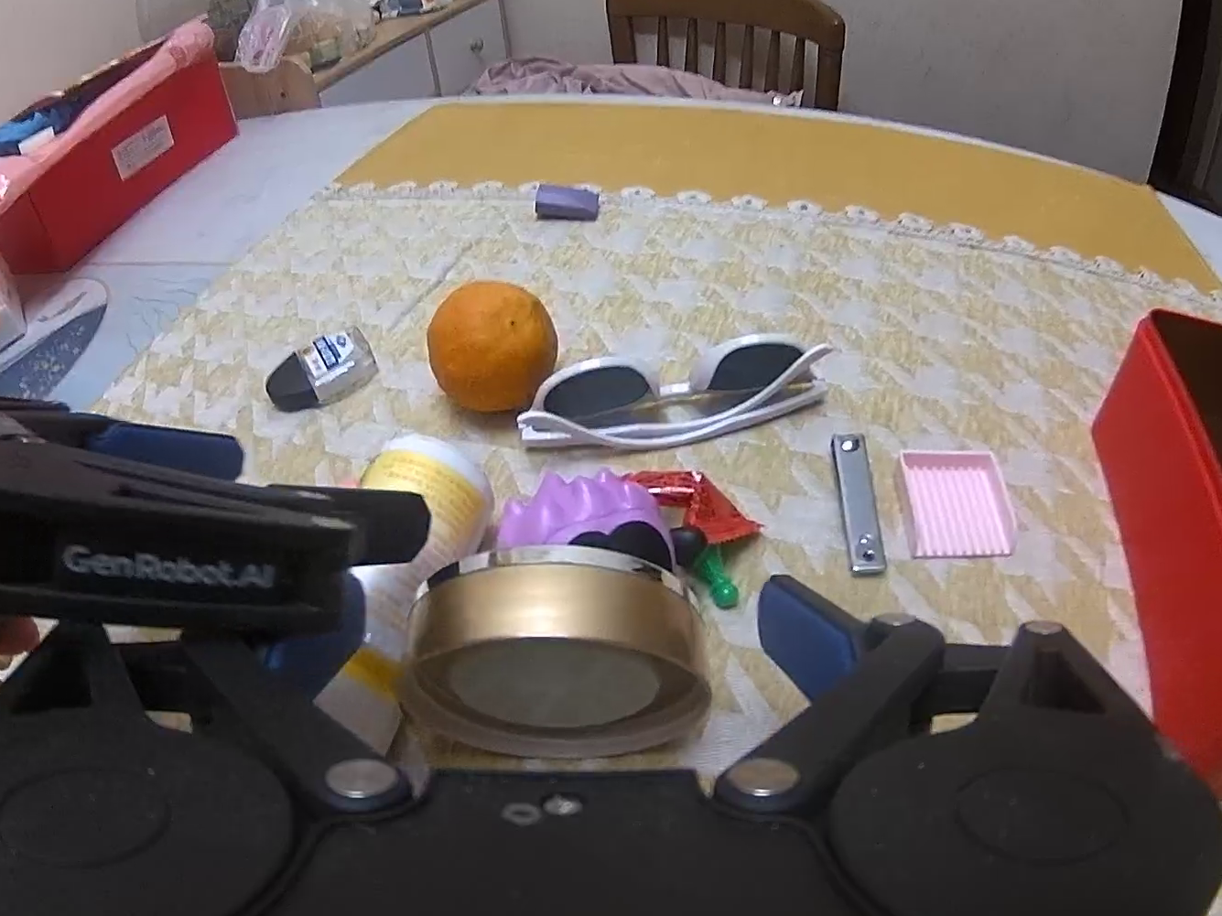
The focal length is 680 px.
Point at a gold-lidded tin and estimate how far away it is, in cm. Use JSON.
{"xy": [535, 651], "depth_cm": 14.3}
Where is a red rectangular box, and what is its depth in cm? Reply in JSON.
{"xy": [88, 193], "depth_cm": 50.1}
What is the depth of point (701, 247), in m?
0.367
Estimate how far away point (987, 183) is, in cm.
40.3
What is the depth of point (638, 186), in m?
0.427
